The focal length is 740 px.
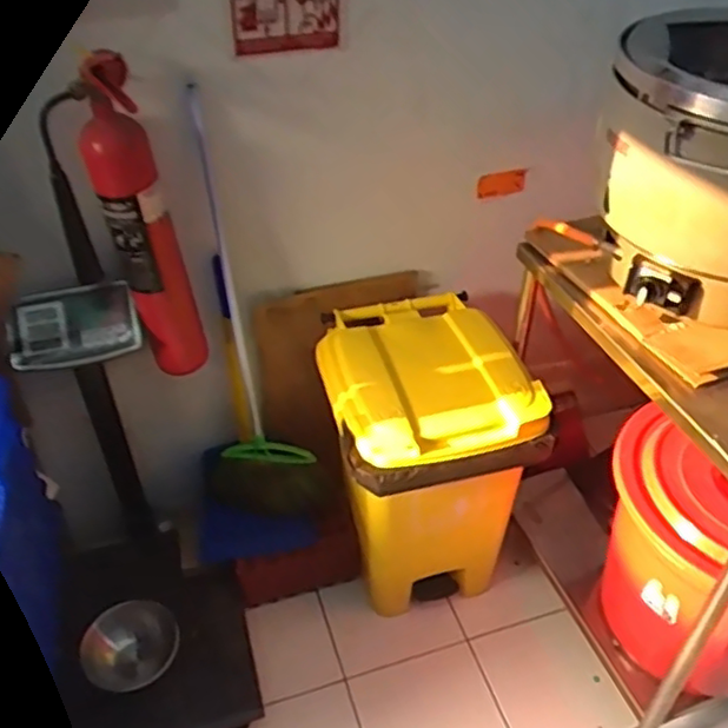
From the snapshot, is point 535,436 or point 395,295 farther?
point 395,295

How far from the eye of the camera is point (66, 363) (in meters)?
1.330

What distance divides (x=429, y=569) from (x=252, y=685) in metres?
0.429

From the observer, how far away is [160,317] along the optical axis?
4.423 ft

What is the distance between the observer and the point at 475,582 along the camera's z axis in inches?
68.42

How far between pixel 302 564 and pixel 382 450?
508 millimetres

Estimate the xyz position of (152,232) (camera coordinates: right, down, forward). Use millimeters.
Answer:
(-355, -221, 1247)

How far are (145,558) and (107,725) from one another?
326 millimetres

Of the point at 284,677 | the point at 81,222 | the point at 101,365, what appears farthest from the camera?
the point at 284,677

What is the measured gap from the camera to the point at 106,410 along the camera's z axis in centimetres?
139.8

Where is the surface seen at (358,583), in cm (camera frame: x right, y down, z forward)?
(-1.3, 52.6, 178.0)

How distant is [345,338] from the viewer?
1588 millimetres

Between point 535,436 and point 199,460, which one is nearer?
point 535,436

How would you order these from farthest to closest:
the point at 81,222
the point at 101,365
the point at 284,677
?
1. the point at 284,677
2. the point at 101,365
3. the point at 81,222

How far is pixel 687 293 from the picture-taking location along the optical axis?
1153 millimetres

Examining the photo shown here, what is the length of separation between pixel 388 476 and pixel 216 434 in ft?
1.560

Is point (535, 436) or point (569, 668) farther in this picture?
point (569, 668)

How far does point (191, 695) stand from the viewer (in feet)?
4.611

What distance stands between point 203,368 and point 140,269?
283 mm

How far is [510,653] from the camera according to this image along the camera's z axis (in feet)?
5.479

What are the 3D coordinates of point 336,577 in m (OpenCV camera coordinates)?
(-0.065, 0.504, 1.752)

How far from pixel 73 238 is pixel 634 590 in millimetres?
1199

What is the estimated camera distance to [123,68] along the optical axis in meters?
1.092
